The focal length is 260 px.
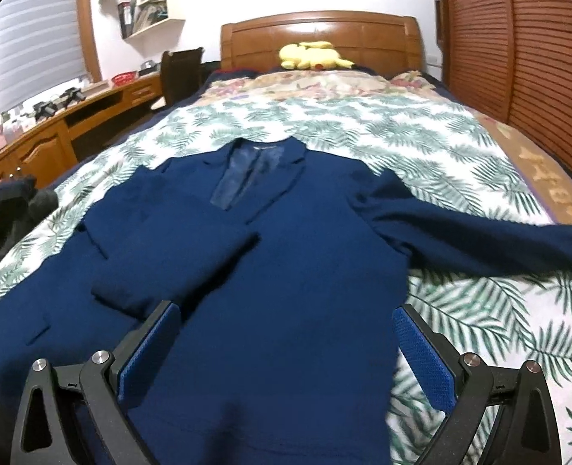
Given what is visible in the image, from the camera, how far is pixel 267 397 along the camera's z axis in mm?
135

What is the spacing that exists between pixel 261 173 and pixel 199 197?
10.6 centimetres

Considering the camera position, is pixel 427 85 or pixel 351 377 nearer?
pixel 351 377

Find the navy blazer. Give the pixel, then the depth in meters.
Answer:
(260, 271), 0.232 meters

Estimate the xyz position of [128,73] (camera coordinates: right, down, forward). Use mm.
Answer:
(-1219, -1226, 1405)

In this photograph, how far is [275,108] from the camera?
78.7 cm

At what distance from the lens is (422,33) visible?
1209 mm

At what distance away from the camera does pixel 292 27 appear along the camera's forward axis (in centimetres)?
136.3

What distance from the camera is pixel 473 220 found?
0.685ft

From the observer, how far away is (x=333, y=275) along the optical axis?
0.697 ft

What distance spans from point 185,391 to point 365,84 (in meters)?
1.411

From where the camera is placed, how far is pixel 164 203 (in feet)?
1.140

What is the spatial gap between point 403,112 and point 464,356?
0.732 m

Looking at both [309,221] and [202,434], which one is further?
[309,221]

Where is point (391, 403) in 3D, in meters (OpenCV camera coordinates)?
(0.069, 0.113, 0.129)

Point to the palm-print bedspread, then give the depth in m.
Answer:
(438,155), 0.405 m

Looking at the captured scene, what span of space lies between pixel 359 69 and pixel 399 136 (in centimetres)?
116.2

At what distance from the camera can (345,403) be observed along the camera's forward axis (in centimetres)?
12.6
